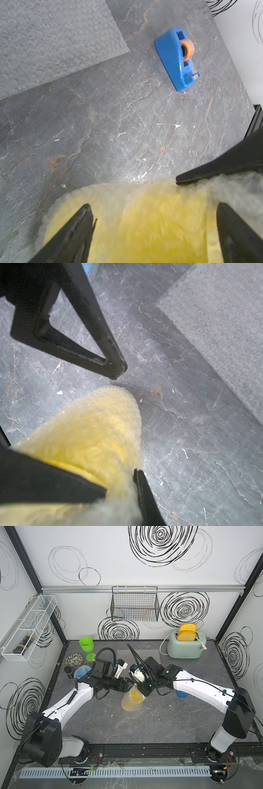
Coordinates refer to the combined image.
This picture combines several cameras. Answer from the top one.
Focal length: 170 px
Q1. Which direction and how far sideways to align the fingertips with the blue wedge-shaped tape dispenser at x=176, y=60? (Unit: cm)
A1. 4.6 centimeters right.

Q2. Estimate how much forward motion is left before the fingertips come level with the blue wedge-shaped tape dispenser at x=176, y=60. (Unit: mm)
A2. 298 millimeters.

